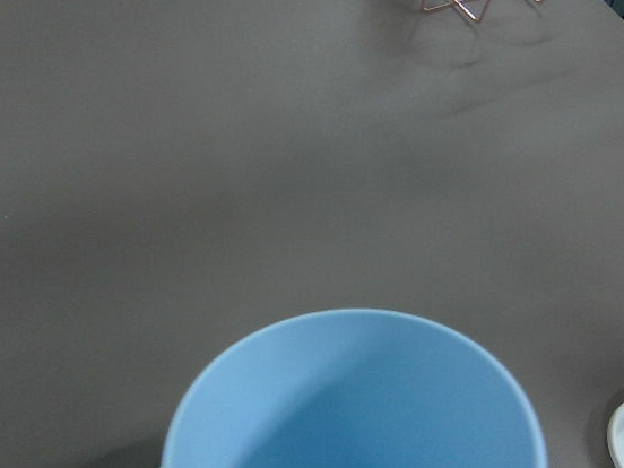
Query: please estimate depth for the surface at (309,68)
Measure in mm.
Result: 513 millimetres
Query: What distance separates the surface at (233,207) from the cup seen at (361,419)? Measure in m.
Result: 0.291 metres
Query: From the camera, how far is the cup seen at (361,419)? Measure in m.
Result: 0.156 metres
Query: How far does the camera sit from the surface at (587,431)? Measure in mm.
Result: 353 millimetres
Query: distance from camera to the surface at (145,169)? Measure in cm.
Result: 43.9 centimetres
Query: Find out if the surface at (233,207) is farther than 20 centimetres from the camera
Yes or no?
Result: yes
